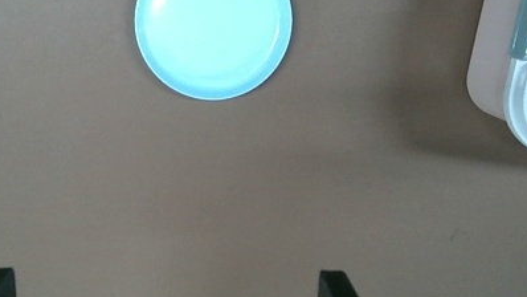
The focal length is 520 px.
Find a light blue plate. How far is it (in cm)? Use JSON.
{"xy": [213, 7], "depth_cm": 61.2}
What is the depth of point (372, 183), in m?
0.65
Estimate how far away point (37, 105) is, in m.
0.65
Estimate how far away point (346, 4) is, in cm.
61.8
